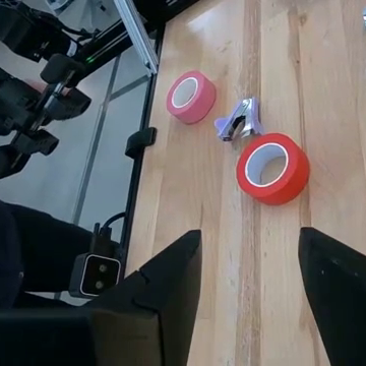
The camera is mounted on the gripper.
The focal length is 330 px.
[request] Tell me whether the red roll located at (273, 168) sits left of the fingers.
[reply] no
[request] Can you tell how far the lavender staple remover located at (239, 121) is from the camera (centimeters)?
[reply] 34.5 cm
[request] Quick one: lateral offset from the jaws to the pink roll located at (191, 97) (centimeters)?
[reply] left: 4.3 cm
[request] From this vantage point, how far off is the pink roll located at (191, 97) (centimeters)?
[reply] 39.9 cm
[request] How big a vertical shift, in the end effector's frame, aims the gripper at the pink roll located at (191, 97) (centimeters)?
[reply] up: 1.5 cm
